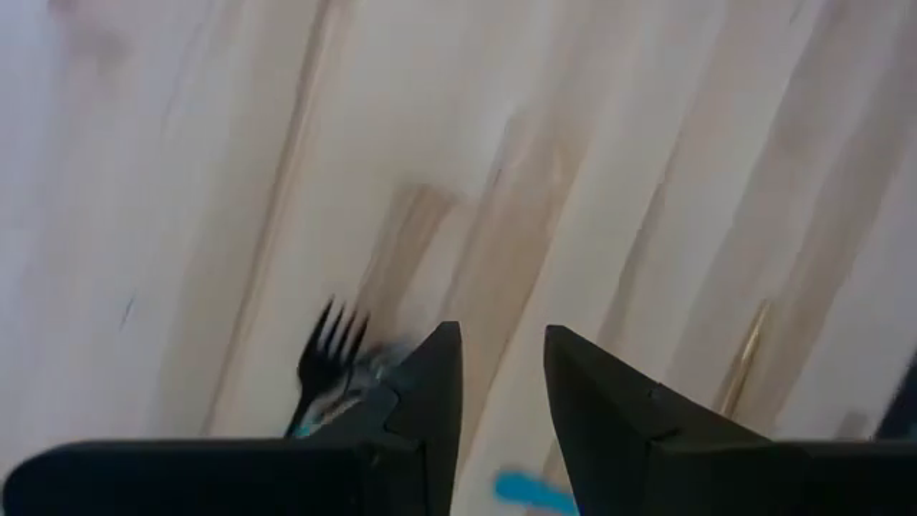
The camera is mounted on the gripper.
**Tell me how far the end effector's fingertips are from the fork. I need it in cm.**
16.6 cm

